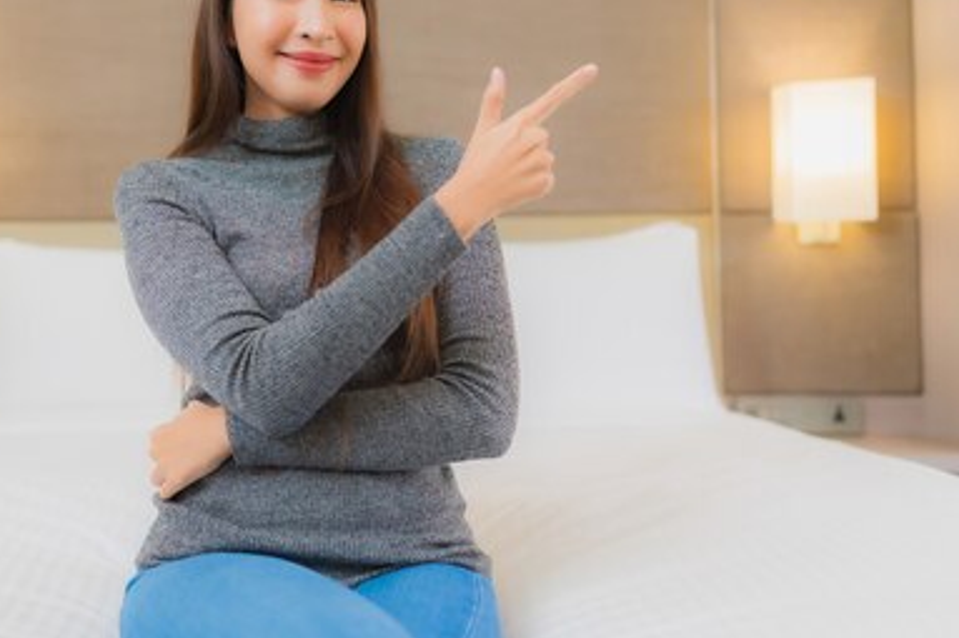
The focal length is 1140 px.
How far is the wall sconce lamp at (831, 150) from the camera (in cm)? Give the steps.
Opposite edges: (822, 79), (826, 243)
Physical size ≈ 38.8 cm
Size in the image = sqrt((826 - 822)^2 + (243 - 79)^2) = 164 px
Depth = focal length * physical size / size in the image = 1140 * 38.8 / 164 = 269.7 cm
